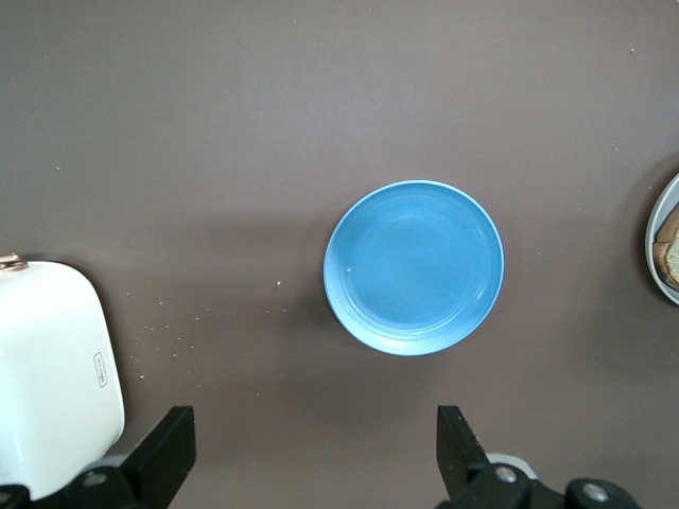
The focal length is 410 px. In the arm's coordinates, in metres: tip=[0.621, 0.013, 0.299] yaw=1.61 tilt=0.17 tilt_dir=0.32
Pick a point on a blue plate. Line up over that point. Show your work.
Blue plate: pixel (414, 268)
Going straight down, the gripper lands at: (319, 246)
Gap right in the picture: about 0.106 m
Gap up in the picture: about -0.029 m
Picture right, in the arm's axes = (cos(yaw), sin(yaw)) = (cos(1.61), sin(1.61)) = (-0.039, 0.999)
Picture up, in the arm's axes = (-sin(yaw), cos(yaw)) = (-0.999, -0.039)
Move = gap right * picture right + gap up * picture up = 0.106 * (-0.039, 0.999) + (-0.029) * (-0.999, -0.039) = (0.025, 0.107) m
Target = tip + move = (0.621, 0.013) + (0.025, 0.107) = (0.646, 0.120) m
Distance to move = sqrt(0.025^2 + 0.107^2) = 0.110 m
Lined up already (within 0.02 m)? 0.110 >= 0.02, so no
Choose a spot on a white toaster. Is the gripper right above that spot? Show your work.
White toaster: pixel (48, 360)
Going straight down, the gripper lands at: (319, 246)
Gap right in the picture: about -0.240 m
Gap up in the picture: about -0.069 m
Picture right, in the arm's axes = (cos(yaw), sin(yaw)) = (cos(1.61), sin(1.61)) = (-0.039, 0.999)
Picture up, in the arm's axes = (-sin(yaw), cos(yaw)) = (-0.999, -0.039)
Move = gap right * picture right + gap up * picture up = -0.240 * (-0.039, 0.999) + (-0.069) * (-0.999, -0.039) = (0.078, -0.237) m
Target = tip + move = (0.621, 0.013) + (0.078, -0.237) = (0.699, -0.224) m
Distance to move = sqrt(0.078^2 + (-0.237)^2) = 0.250 m
Lined up (within 0.02 m)? 0.250 >= 0.02, so no
